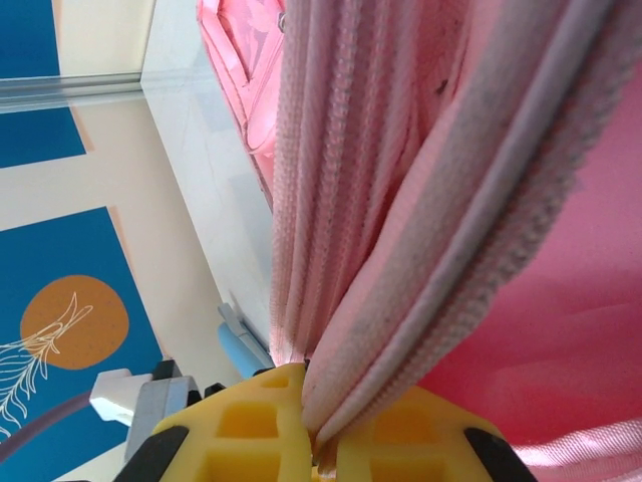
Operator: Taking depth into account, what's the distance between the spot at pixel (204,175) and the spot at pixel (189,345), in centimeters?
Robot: 34.2 centimeters
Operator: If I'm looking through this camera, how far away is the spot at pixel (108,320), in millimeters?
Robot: 707 millimeters
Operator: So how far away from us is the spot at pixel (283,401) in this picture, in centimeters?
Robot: 7.2 centimeters
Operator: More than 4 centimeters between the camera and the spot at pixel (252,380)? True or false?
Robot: True
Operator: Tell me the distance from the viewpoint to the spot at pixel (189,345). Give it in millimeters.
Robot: 764 millimeters
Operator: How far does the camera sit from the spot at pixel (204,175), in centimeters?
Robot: 63.7 centimeters
